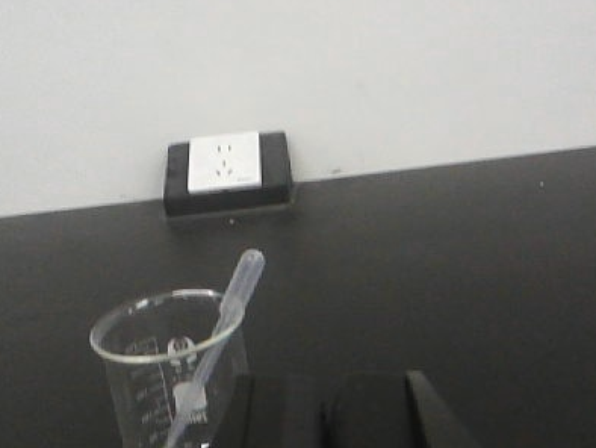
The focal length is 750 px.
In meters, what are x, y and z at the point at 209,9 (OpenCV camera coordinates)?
(-0.101, -0.247, 0.869)

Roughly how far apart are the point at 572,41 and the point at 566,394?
56.1 cm

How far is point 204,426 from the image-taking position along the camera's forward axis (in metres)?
0.36

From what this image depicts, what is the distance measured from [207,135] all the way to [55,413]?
487 mm

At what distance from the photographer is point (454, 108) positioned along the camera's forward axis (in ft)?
2.95

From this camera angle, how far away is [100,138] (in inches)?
36.47

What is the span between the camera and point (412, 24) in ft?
2.84

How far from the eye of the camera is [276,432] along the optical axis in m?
0.10

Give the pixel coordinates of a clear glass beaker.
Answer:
[164, 385]

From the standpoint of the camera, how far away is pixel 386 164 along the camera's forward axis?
927 millimetres

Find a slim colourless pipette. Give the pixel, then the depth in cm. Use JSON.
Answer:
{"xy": [215, 339], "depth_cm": 35.0}

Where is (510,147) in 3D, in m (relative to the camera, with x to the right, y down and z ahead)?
(0.263, -0.094, 0.913)

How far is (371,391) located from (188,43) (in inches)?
32.31

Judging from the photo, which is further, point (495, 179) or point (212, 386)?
point (495, 179)

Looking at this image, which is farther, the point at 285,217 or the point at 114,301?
the point at 285,217

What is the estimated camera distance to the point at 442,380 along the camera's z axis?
18.22 inches

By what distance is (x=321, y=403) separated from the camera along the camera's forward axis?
0.11 metres

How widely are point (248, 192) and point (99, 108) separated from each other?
21.8 cm

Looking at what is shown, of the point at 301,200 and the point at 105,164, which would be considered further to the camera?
the point at 105,164
